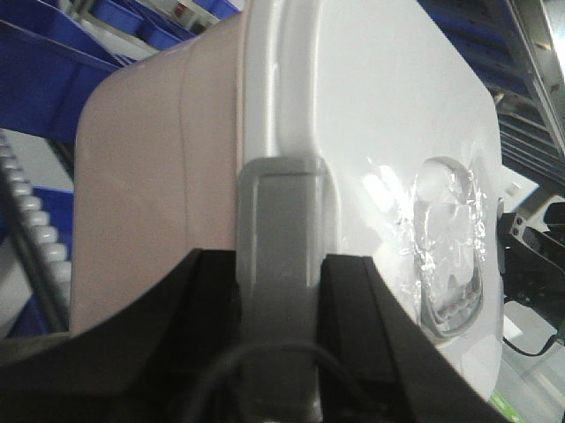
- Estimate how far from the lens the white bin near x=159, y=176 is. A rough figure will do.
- 16 cm
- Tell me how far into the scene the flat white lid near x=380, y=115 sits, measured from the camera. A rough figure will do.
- 15 cm
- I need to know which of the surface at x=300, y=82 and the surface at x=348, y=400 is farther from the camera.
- the surface at x=300, y=82
